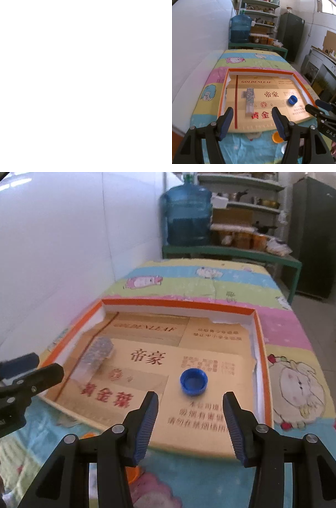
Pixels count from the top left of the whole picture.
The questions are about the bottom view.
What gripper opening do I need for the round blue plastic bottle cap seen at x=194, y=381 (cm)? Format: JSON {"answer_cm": 3.1}
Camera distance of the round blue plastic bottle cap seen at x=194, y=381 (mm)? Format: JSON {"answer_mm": 193}
